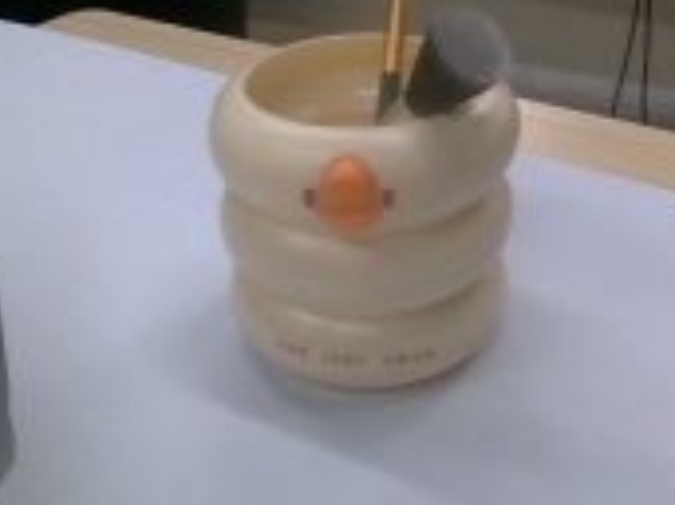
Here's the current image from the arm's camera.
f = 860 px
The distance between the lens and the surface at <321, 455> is 0.278 metres.
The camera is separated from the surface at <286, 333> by 0.292 metres.
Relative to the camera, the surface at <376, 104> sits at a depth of 0.304 metres.
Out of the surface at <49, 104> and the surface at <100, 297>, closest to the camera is the surface at <100, 297>.
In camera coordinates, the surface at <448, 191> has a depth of 0.255 metres.
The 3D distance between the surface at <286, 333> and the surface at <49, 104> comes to 0.301 metres.
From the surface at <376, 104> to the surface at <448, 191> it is 0.063 metres.
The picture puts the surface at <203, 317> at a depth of 0.341 metres.
